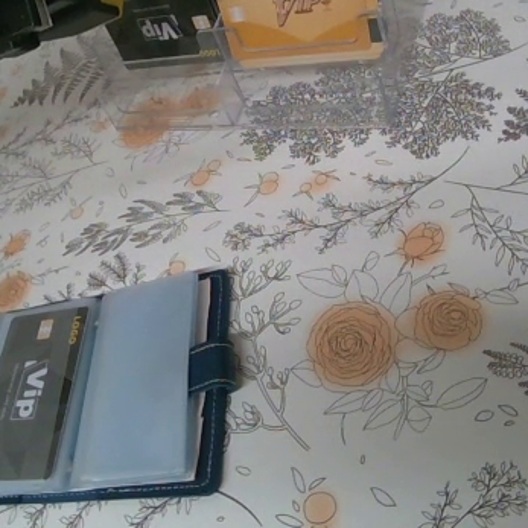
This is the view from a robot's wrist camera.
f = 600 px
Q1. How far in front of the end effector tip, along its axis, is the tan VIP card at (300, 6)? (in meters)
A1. Something like 0.252 m.

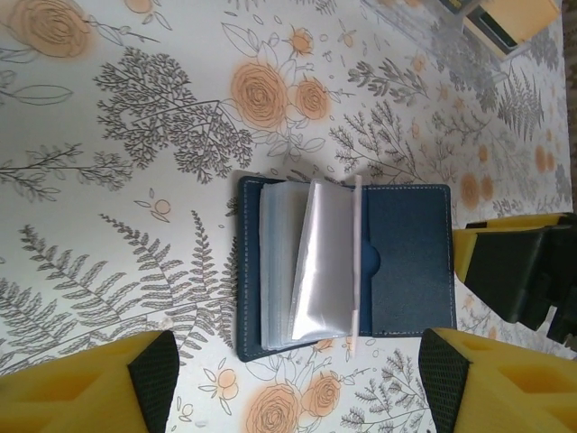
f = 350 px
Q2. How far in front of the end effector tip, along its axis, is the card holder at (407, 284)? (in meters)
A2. Something like 0.123 m.

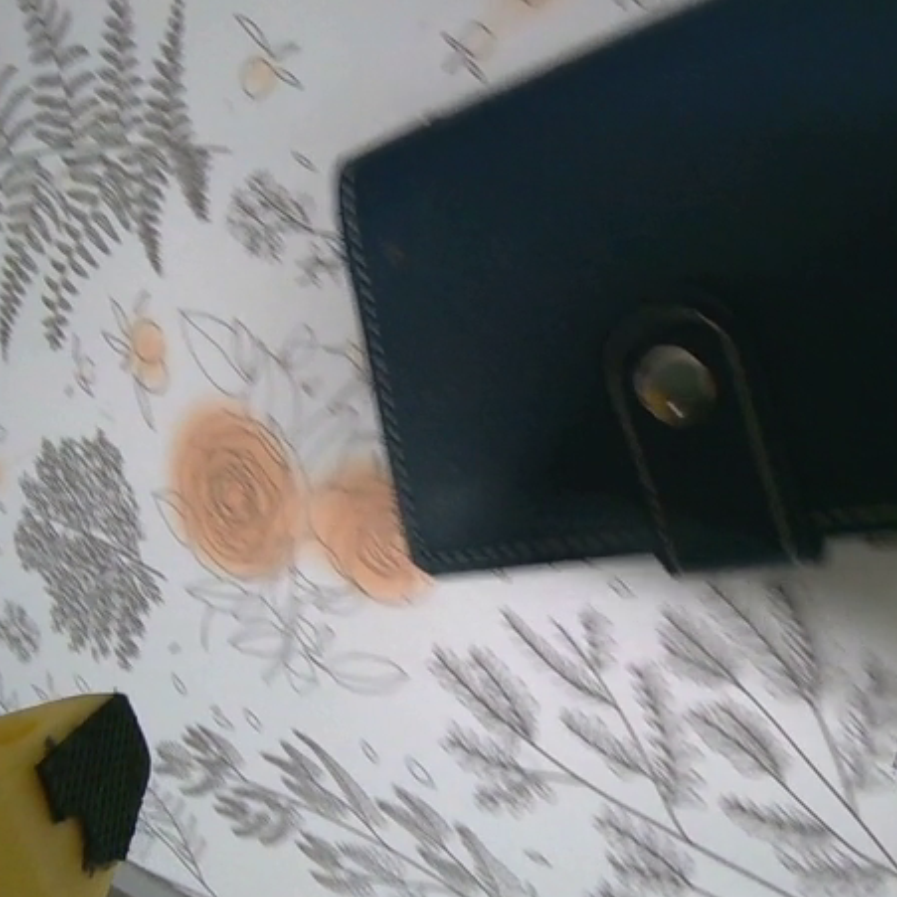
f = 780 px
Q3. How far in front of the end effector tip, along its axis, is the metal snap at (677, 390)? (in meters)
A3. Something like 0.027 m.

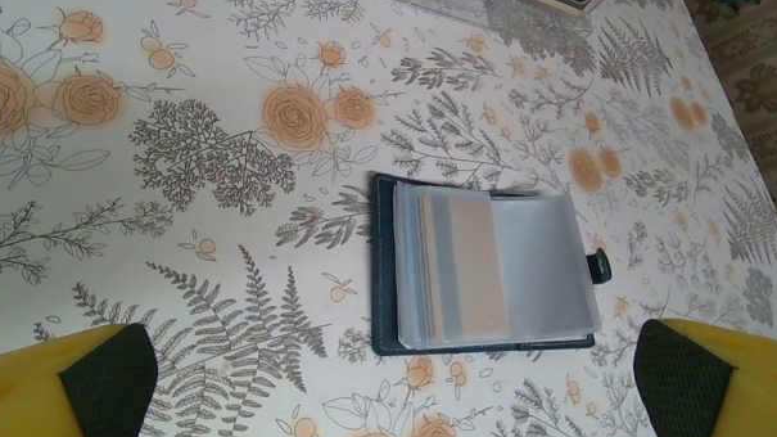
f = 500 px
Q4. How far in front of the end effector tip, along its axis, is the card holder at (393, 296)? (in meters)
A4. Something like 0.153 m.

